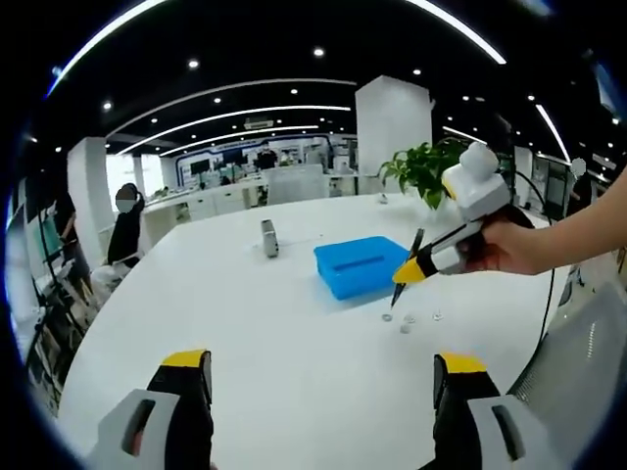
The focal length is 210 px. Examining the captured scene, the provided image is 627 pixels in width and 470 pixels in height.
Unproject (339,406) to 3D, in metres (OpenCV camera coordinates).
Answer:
(0.016, 0.164, 0.178)

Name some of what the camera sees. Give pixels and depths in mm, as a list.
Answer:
- potted plant (421, 171): 645 mm

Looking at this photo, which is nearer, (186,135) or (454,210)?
(454,210)

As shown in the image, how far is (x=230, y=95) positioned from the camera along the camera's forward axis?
110.43 inches

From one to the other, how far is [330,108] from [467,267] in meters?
5.135

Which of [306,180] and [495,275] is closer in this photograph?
[495,275]

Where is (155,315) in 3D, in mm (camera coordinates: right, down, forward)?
(-343, 125, 300)

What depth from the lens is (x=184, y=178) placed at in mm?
4733

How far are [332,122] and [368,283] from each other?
5.709 meters

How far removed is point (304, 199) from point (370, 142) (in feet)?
7.545

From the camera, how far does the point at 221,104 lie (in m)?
3.020

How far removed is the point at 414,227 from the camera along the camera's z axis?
66.4 cm

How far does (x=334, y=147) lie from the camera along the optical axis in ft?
16.584

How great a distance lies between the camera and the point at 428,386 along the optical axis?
0.183 m

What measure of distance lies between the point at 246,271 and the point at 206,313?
152mm

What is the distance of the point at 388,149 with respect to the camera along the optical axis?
2.816 m

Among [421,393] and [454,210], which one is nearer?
[421,393]

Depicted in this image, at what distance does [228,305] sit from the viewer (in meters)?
0.341
